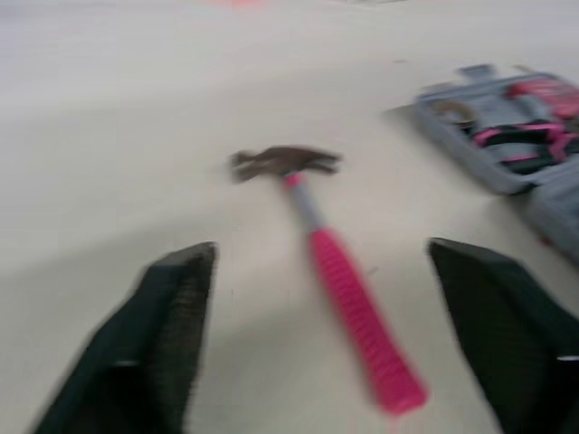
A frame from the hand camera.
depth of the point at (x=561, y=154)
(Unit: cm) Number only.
26.6
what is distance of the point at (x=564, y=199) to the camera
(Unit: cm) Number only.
24.0
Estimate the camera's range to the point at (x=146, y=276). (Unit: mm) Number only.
73
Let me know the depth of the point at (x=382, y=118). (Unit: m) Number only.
0.310
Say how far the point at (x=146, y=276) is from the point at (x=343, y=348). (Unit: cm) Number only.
12.1
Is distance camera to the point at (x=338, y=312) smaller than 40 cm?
Yes
